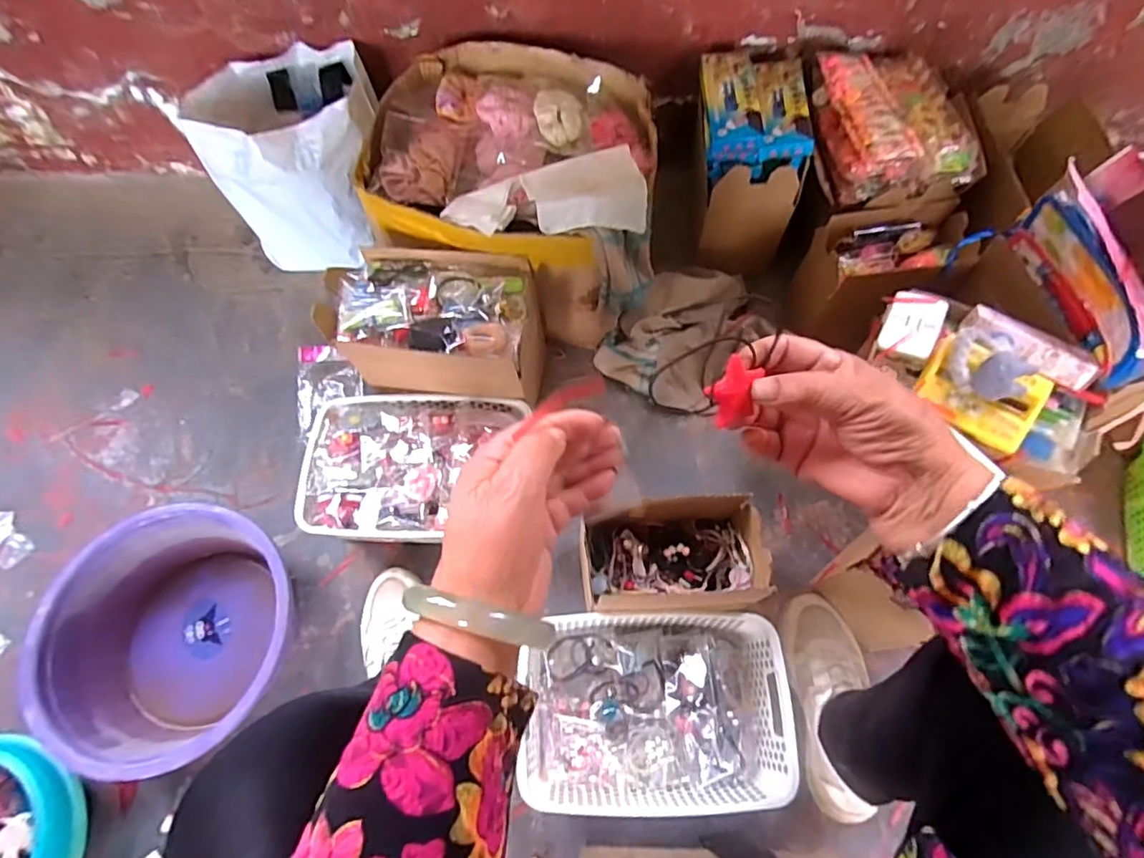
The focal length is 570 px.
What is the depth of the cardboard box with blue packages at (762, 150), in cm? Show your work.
Endpoints: (745, 51), (742, 275)
Physical span ~ 34.5 cm
Span in the image = sqrt((745 - 742)**2 + (275 - 51)**2) = 224 px
Depth = focal length * physical span / span in the image = 570 * 34.5 / 224 = 87.8 cm
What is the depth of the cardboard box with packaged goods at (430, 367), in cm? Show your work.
Endpoints: (313, 313), (544, 334)
Physical span ~ 30.8 cm
Span in the image = sqrt((544 - 313)**2 + (334 - 313)**2) = 232 px
Depth = focal length * physical span / span in the image = 570 * 30.8 / 232 = 75.7 cm
